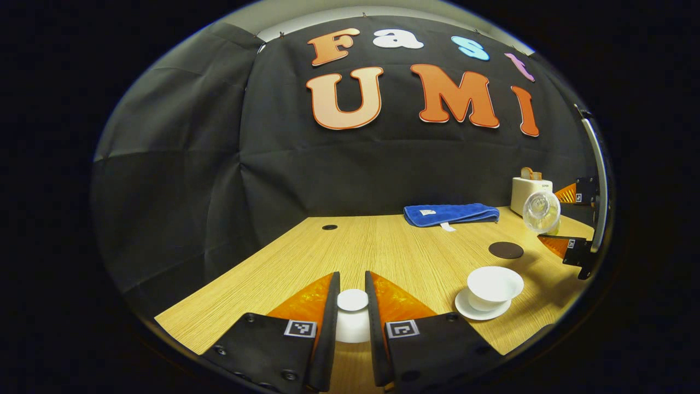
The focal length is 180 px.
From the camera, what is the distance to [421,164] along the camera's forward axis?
2.050 ft

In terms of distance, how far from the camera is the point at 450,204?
2.144 feet

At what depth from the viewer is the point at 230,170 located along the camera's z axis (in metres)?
0.584

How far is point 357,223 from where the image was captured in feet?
2.098

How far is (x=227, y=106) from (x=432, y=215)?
952mm

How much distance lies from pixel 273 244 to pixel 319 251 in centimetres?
15.0

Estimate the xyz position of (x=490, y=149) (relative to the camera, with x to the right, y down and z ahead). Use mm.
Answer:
(596, -245, 535)

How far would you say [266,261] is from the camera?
1.165 ft

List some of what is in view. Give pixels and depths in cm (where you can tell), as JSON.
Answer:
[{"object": "uncovered white teacup", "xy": [494, 288]}, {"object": "cream-coloured appliance", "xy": [526, 191]}, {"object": "folded blue towel", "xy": [451, 214], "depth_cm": 55.6}, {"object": "bottle", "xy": [541, 212]}, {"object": "dark round coaster", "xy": [506, 250]}, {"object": "white teacup lid", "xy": [352, 314], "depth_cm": 9.0}]

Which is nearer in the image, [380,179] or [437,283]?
[437,283]

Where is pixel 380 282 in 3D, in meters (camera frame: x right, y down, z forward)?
(0.024, 0.074, 0.123)

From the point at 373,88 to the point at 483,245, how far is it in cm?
71.1

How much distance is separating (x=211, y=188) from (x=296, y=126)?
17.26 inches

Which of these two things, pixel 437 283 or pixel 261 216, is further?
pixel 261 216

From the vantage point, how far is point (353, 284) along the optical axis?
11.05 inches

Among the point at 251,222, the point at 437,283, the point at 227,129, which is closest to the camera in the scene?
the point at 437,283

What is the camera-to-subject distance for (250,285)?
25.0cm

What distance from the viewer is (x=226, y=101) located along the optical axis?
0.477 metres
